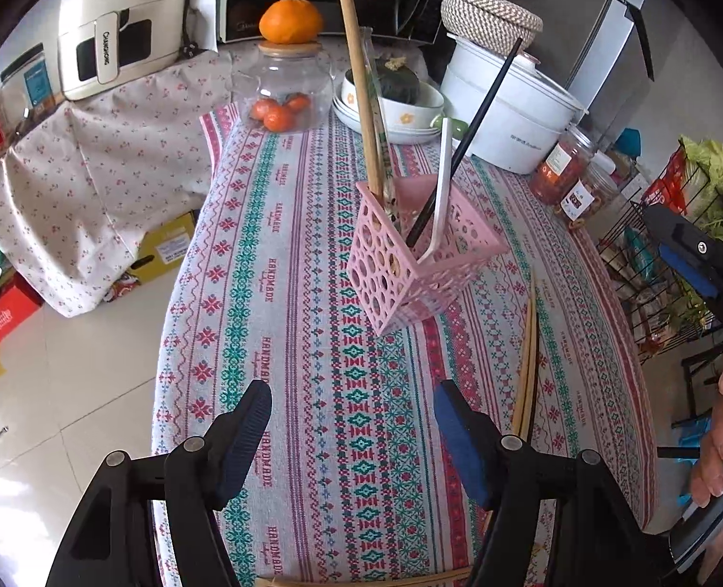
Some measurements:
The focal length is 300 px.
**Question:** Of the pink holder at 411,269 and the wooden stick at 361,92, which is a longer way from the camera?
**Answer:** the pink holder

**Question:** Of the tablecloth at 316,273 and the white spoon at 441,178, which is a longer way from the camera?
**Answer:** the tablecloth

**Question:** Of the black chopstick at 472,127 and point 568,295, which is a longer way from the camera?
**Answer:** point 568,295

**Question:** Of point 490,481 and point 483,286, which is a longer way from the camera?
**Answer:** point 483,286

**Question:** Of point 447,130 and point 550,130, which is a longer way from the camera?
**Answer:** point 550,130

